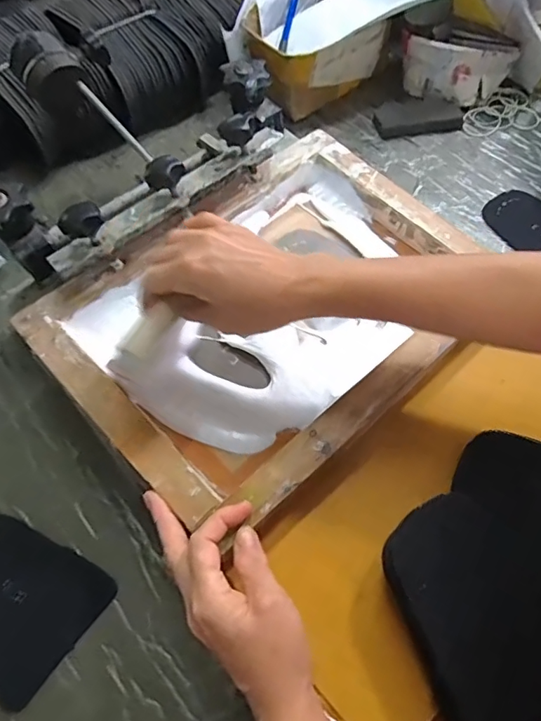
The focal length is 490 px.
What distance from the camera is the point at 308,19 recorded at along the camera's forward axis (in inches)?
26.27

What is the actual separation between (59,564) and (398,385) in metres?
0.313

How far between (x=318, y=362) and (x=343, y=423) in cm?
7.2

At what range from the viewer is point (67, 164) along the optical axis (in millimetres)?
681

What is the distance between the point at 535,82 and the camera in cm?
62.2

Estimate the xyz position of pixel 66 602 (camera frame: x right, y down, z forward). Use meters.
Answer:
(-0.153, 0.193, 0.422)

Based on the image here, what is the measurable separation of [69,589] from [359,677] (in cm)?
24.1

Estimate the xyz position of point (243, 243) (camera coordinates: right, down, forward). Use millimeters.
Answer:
(-12, -81, 350)

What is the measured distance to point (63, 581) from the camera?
43.0 centimetres

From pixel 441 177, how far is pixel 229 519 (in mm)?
480

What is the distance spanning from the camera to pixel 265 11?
25.78 inches

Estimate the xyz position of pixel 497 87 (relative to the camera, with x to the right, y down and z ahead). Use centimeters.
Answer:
(31.0, -36.2, 61.8)

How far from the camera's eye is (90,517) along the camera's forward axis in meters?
0.452

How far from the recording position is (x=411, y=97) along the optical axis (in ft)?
2.147

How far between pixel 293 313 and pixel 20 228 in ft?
0.870

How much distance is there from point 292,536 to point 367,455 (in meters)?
0.085

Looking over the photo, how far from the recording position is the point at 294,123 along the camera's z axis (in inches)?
25.87

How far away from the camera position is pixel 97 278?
46.1 centimetres
